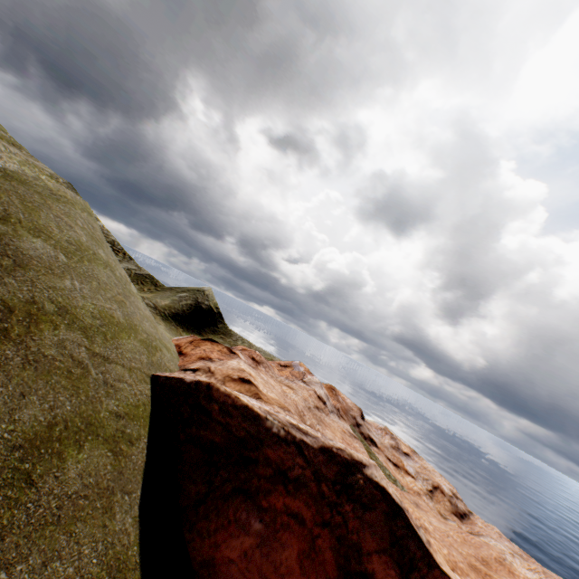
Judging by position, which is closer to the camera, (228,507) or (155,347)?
(228,507)

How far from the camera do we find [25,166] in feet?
122

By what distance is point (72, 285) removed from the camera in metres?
10.5

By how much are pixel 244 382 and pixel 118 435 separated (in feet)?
19.3

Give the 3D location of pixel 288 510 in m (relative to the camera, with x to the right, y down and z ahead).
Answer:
(-0.05, 8.03, 10.51)

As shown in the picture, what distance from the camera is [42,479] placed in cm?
695

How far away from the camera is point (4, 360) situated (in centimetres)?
745

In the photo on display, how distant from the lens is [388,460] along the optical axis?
28.8 metres

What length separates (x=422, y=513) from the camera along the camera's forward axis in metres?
22.9

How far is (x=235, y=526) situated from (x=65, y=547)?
5188 mm

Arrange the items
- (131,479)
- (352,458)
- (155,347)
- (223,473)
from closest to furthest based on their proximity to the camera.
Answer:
1. (131,479)
2. (223,473)
3. (352,458)
4. (155,347)

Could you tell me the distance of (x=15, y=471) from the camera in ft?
21.6

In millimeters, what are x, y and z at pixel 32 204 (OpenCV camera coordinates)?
(-9995, -3320, 11242)

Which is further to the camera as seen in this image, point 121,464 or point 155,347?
point 155,347

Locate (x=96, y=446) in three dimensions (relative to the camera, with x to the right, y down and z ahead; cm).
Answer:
(-562, 457, 842)

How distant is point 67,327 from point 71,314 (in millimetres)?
552

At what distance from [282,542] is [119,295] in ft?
38.0

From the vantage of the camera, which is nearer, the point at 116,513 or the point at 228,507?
the point at 116,513

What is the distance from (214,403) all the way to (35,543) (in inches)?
231

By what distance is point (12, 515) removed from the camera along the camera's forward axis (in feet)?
20.4

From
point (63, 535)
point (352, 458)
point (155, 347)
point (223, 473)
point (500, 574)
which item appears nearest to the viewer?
point (63, 535)

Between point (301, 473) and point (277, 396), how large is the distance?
5.43 m

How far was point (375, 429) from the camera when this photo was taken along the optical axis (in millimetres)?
32281
